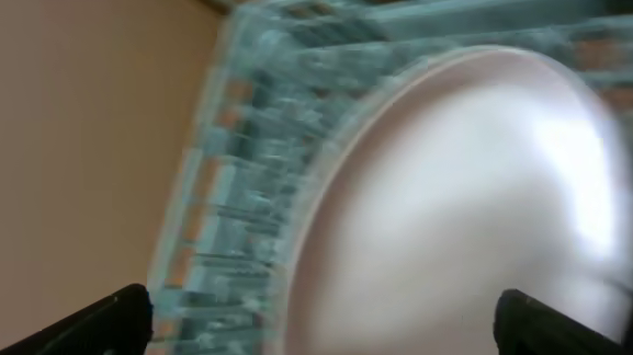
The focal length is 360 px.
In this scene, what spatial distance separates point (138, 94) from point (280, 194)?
0.302 m

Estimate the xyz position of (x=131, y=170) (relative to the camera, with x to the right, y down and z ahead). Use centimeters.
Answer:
(-28.2, -1.1, 54.7)

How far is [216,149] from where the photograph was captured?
408 millimetres

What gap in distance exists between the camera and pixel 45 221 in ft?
1.589

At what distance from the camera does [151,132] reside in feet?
1.832

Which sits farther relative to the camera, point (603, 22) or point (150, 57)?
point (150, 57)

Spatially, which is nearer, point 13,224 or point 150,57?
point 13,224

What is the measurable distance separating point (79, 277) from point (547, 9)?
63.7 centimetres

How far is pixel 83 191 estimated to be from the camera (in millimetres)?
509

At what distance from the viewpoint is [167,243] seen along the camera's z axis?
385 mm

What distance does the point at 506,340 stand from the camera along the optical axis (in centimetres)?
8.9

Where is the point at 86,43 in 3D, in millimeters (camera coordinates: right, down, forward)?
(-309, -180, 481)

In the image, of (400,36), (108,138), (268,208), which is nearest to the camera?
(400,36)

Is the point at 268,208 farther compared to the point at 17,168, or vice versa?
the point at 17,168

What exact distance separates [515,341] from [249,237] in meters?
0.363

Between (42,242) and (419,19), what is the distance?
1.783ft

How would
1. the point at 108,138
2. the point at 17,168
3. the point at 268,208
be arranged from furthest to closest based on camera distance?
the point at 108,138, the point at 17,168, the point at 268,208

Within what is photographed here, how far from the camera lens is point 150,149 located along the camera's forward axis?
0.562 m

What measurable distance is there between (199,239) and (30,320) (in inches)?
12.02

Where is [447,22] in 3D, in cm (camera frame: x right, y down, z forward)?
(10.1, -11.9, 27.1)

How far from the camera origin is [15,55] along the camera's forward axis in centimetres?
43.5

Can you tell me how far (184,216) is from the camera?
0.388m

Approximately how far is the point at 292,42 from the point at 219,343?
13.58 inches
